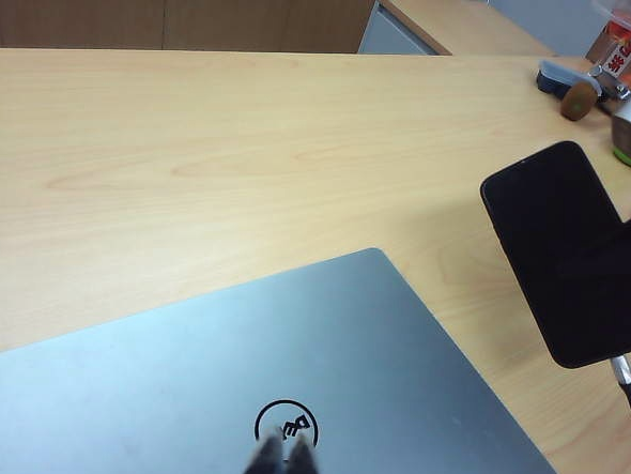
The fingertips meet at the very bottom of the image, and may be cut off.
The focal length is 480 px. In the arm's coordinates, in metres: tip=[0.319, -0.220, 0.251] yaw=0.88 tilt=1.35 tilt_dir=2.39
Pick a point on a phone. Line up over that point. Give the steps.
Phone: pixel (549, 203)
Where the gripper would land: below the image
Offset right in the image ≈ 0.198 m
Offset up in the image ≈ 0.264 m
Image right, in the arm's axes = (cos(yaw), sin(yaw)) = (cos(0.88), sin(0.88)) = (0.637, 0.771)
Image up, in the arm's axes = (-sin(yaw), cos(yaw)) = (-0.771, 0.637)
Move = offset right × image right + offset up × image up = 0.198 × (0.637, 0.771) + 0.264 × (-0.771, 0.637) = (-0.077, 0.321) m
Goal = tip + move = (0.319, -0.220) + (-0.077, 0.321) = (0.242, 0.101) m
Distance to move = √((-0.077)² + 0.321²) = 0.330 m
Lined up before the move (within 0.02 m)? 0.330 ≥ 0.02, so no
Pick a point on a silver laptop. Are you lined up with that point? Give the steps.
Silver laptop: pixel (137, 414)
Where the gripper would land: below the image
Offset right in the image ≈ -0.059 m
Offset up in the image ≈ 0.102 m
Image right, in the arm's axes = (cos(yaw), sin(yaw)) = (cos(0.88), sin(0.88)) = (0.637, 0.771)
Image up, in the arm's axes = (-sin(yaw), cos(yaw)) = (-0.771, 0.637)
Move = offset right × image right + offset up × image up = -0.059 × (0.637, 0.771) + 0.102 × (-0.771, 0.637) = (-0.116, 0.019) m
Goal = tip + move = (0.319, -0.220) + (-0.116, 0.019) = (0.203, -0.201) m
Distance to move = √((-0.116)² + 0.019²) = 0.118 m
Lined up (within 0.02 m)? 0.118 ≥ 0.02, so no
